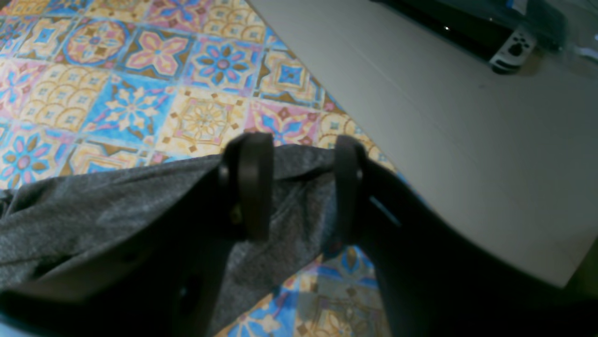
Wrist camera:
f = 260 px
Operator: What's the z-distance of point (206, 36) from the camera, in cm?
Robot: 35.3cm
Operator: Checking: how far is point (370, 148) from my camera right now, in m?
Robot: 0.292m
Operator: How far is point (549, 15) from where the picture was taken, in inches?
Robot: 15.7in
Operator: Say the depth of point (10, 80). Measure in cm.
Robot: 31.2cm
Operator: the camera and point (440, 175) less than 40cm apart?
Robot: yes
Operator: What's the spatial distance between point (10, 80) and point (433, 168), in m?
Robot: 0.522m
